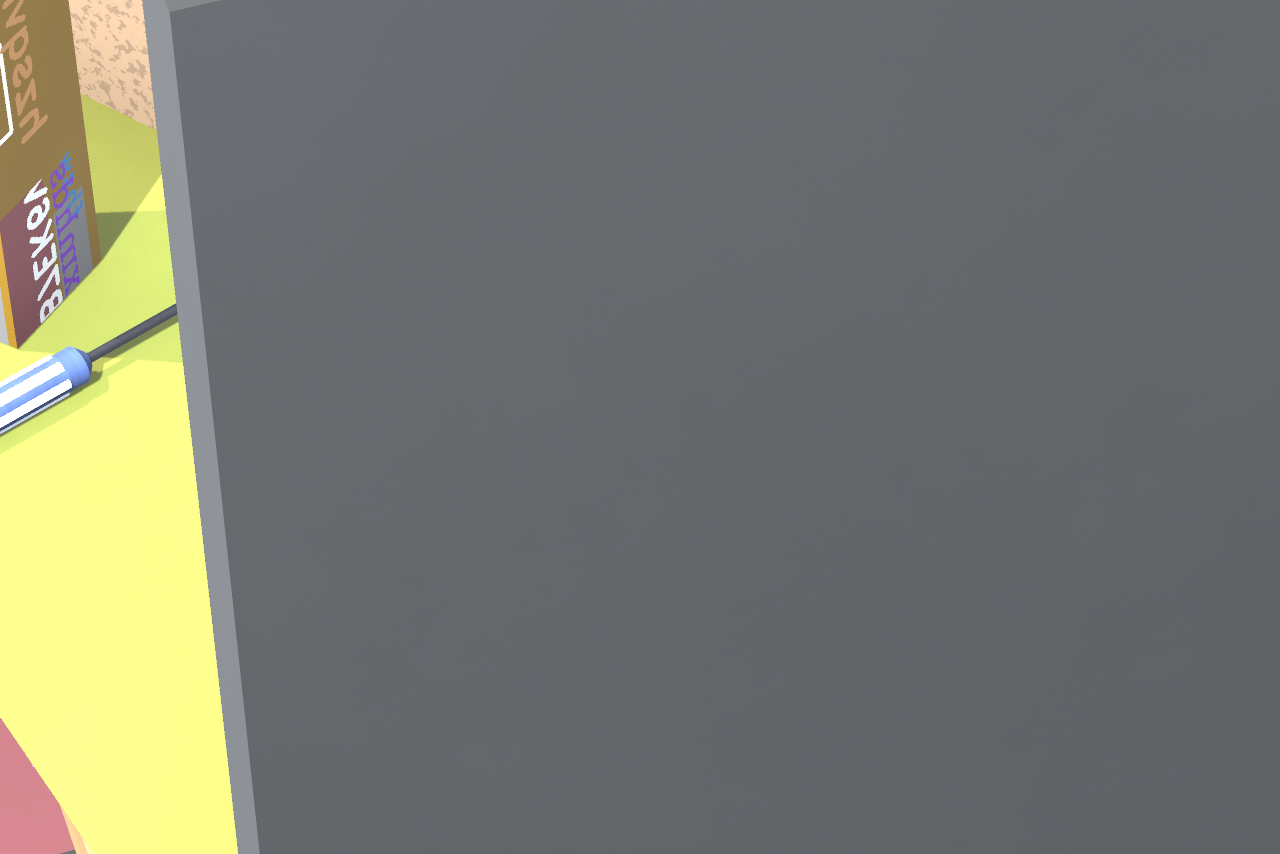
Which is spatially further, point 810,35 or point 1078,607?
point 1078,607

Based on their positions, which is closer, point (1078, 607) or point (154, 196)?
point (1078, 607)

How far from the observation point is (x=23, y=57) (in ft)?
4.28

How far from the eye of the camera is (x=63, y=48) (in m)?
1.32

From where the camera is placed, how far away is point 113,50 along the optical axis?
1.42 meters

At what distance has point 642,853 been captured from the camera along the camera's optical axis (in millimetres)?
836

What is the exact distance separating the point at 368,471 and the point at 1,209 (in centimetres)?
60.1

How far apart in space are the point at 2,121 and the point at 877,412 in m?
0.58

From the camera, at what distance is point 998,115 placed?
73.5 cm

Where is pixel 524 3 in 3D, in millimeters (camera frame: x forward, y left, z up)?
(685, 17, 64)

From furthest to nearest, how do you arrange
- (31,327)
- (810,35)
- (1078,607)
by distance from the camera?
1. (31,327)
2. (1078,607)
3. (810,35)

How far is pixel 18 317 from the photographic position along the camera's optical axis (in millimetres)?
1354

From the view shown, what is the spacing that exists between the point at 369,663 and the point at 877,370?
0.328ft

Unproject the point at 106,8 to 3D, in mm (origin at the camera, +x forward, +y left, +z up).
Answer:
(1406, 165, 130)

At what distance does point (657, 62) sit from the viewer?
70.2cm

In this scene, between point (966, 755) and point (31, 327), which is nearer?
point (966, 755)

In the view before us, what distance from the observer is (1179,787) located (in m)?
0.88

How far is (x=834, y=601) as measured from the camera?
805 mm

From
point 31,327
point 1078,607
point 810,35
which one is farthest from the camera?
point 31,327

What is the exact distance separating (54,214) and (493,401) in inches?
24.85

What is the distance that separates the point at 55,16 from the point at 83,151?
2.21 inches

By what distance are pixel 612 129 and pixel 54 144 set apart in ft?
2.14

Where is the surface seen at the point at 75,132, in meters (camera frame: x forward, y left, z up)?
(1.345, 0.167, 0.087)
